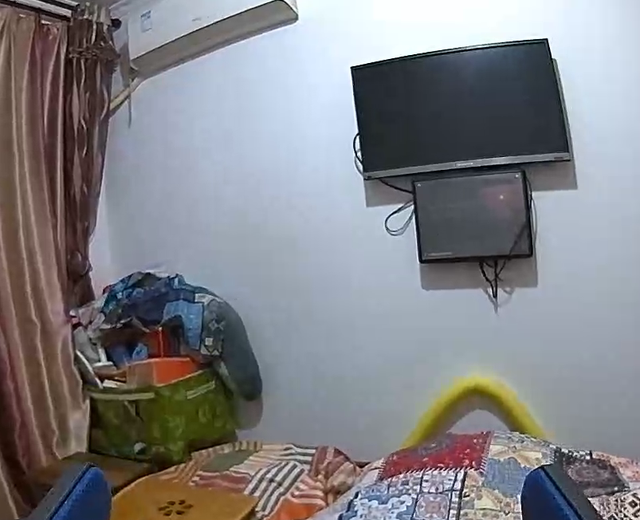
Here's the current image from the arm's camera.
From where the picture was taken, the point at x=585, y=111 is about 1.49 m away.
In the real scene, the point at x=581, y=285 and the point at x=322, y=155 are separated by 1.06 m, point to point.
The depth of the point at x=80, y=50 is 2.08 m.
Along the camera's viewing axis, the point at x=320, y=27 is 1.86 m out.
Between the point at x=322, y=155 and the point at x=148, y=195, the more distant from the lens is the point at x=148, y=195.
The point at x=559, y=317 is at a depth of 1.55 m.
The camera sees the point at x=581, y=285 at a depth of 1.52 m.
